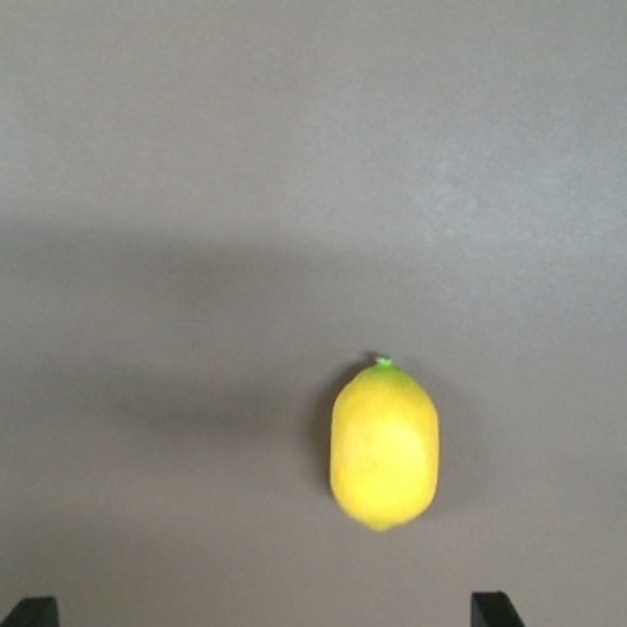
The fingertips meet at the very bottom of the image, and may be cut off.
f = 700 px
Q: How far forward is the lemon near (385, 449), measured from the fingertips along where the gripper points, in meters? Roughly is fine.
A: 0.17 m
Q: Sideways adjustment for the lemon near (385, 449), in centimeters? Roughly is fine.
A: 5 cm right
